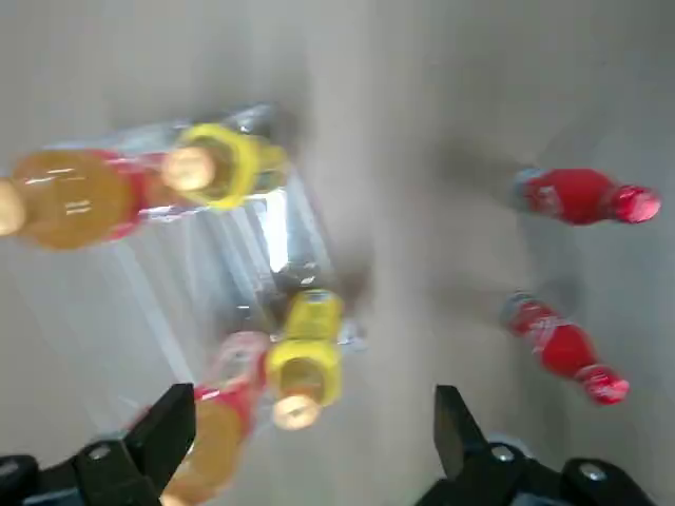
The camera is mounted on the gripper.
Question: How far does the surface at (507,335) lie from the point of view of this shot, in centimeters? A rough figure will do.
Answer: 52 cm

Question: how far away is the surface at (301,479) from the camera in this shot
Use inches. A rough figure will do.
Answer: 23 in

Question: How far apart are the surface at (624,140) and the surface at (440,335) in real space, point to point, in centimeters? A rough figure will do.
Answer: 31 cm

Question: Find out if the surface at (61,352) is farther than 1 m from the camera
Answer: no

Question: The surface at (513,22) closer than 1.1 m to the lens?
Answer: yes

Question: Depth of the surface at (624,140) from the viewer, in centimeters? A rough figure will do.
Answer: 46 cm

